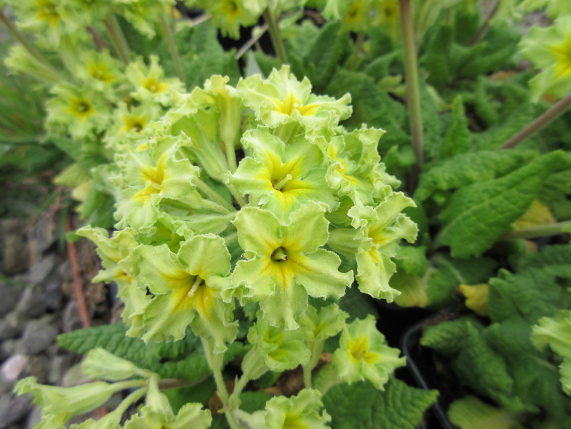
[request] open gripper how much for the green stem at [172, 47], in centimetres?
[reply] 0.3 centimetres
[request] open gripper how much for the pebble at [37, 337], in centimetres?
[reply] 1.5 centimetres
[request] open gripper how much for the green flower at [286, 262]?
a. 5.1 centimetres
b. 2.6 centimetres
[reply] b
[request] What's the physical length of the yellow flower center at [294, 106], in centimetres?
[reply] 1.2 centimetres
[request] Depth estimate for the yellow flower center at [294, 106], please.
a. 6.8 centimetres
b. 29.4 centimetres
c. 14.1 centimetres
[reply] c
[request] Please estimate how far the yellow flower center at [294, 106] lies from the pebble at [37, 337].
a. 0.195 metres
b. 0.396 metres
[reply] a
